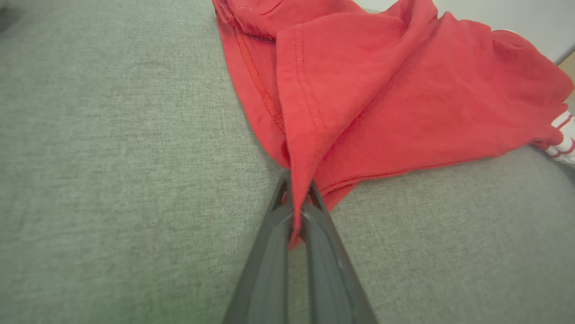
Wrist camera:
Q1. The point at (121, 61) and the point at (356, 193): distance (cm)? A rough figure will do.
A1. 16 centimeters.

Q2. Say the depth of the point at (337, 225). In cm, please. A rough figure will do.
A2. 11 centimeters.

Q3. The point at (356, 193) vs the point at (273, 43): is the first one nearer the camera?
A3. Yes.

